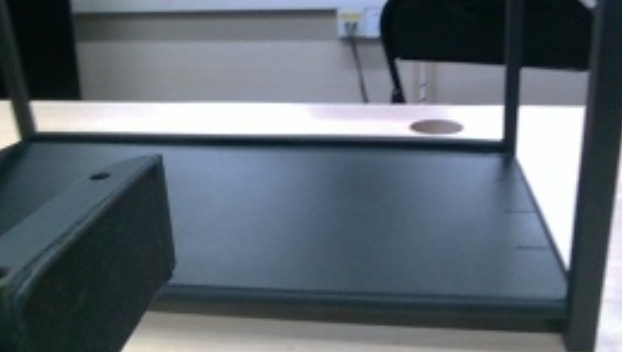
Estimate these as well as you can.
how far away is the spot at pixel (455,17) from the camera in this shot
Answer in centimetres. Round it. 100 cm
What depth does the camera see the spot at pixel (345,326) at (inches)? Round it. 8 in
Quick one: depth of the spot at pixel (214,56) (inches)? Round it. 66 in
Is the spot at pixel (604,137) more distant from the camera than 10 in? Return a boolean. false
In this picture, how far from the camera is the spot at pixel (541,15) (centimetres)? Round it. 94 cm
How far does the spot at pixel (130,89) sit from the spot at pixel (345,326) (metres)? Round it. 1.72 m
